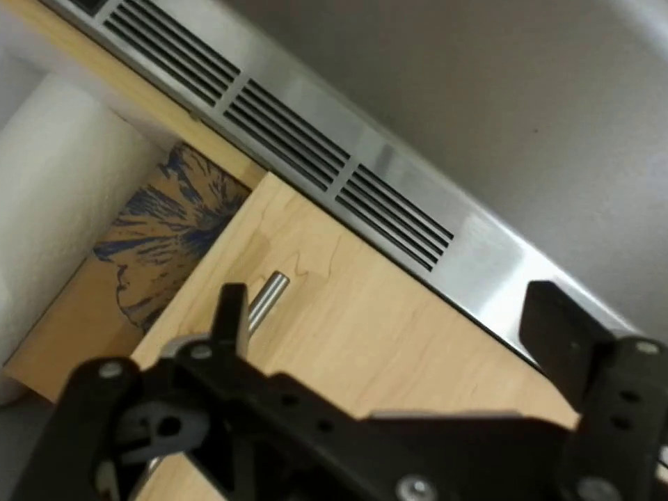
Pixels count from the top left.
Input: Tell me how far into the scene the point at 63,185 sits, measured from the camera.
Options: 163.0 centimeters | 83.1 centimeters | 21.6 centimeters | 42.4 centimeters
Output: 42.4 centimeters
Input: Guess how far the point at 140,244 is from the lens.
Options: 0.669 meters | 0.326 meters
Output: 0.326 meters
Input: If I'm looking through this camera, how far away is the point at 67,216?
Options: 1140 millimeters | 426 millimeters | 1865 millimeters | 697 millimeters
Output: 426 millimeters
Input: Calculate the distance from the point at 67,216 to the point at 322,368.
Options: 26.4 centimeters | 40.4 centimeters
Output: 26.4 centimeters
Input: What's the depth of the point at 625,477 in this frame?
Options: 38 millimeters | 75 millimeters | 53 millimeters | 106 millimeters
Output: 75 millimeters
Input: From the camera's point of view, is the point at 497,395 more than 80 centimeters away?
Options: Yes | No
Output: No
